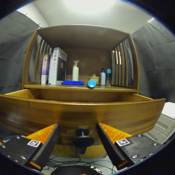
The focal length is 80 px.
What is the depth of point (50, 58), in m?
0.47
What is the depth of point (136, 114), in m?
0.14
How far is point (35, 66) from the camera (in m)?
0.40
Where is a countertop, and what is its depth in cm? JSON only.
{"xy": [55, 86], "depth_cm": 31.3}
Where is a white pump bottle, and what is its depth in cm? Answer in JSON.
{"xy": [75, 70], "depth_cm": 54.5}
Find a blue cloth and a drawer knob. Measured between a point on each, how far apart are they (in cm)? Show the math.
Blue cloth: at (72, 82), depth ~ 50.5 cm
Drawer knob: at (83, 137), depth ~ 10.7 cm
Difference across the image ~ 14.8 cm
Depth difference = 50.5 - 10.7 = 39.8 cm
Straight-line distance = sqrt(difference across the image**2 + depth difference**2) = sqrt(14.8**2 + 39.8**2) = 42.5 cm
